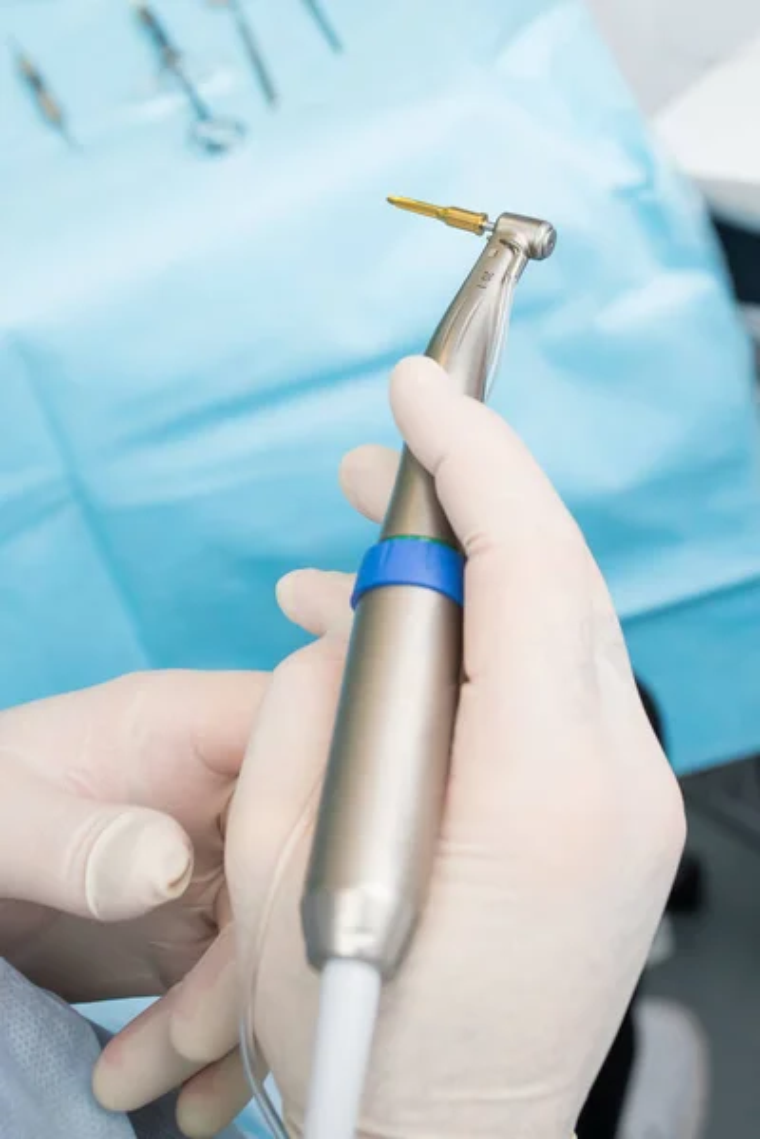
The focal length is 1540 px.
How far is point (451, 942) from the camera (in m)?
0.308
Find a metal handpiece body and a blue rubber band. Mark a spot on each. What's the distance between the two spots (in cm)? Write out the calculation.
Metal handpiece body: at (405, 671), depth ≈ 29.9 cm
Blue rubber band: at (411, 568), depth ≈ 31.4 cm
Offset across the image ≈ 2.0 cm
Depth offset = 31.4 - 29.9 = 1.5 cm
Total distance = sqrt(offset across the image^2 + depth offset^2) = sqrt(2.0^2 + 1.5^2) = 2.5 cm
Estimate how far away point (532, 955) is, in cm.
31.2
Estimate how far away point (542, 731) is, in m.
0.314
